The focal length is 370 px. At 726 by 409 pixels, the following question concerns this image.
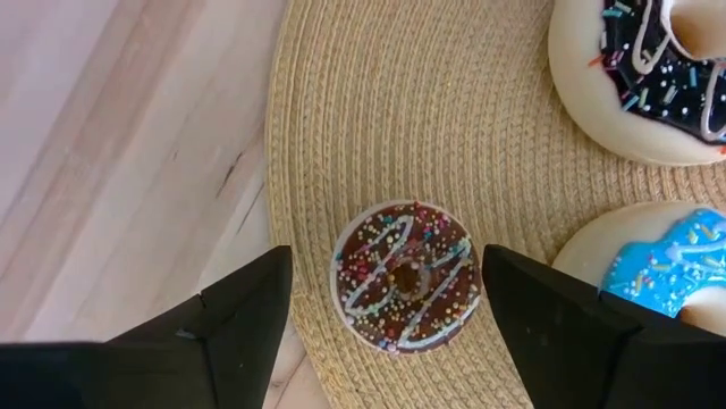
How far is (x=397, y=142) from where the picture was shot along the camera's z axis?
128 millimetres

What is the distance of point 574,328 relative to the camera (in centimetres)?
7.2

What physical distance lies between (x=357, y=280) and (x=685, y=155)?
0.104m

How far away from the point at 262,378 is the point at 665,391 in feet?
0.241

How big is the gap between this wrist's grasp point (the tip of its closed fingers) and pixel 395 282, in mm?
5

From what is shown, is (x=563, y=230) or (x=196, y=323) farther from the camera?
(x=563, y=230)

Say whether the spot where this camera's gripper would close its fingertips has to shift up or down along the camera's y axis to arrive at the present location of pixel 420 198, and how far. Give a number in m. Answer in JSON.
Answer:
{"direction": "up", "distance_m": 0.020}

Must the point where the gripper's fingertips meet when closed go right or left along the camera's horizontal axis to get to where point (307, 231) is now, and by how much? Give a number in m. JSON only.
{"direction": "left", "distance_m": 0.029}

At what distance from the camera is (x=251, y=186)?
0.127 meters

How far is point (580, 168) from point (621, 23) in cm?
4.8

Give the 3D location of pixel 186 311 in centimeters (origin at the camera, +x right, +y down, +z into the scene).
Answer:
(-3.2, 2.0, 6.7)

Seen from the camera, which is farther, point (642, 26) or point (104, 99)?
point (104, 99)

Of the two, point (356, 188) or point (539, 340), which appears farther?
point (356, 188)

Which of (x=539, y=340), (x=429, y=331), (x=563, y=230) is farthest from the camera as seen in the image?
(x=563, y=230)

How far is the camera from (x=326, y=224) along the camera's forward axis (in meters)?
0.126

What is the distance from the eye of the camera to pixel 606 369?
0.065 metres

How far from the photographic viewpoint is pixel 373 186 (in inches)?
5.00

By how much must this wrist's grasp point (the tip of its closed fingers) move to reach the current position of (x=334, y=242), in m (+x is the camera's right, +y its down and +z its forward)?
(-0.020, -0.005, 0.017)

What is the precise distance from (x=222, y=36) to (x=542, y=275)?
12.5cm

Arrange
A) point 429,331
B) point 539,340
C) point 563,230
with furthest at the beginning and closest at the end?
point 563,230 > point 429,331 > point 539,340

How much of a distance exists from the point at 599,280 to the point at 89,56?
179mm

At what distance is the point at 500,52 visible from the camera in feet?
0.430

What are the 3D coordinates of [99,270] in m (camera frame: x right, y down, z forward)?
(-0.089, 0.023, 0.124)

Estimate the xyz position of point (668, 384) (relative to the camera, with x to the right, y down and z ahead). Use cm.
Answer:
(4.5, 2.7, 5.3)

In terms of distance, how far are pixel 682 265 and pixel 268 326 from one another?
11.2cm

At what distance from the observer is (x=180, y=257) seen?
4.94 inches

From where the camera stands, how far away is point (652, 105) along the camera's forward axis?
0.104 metres
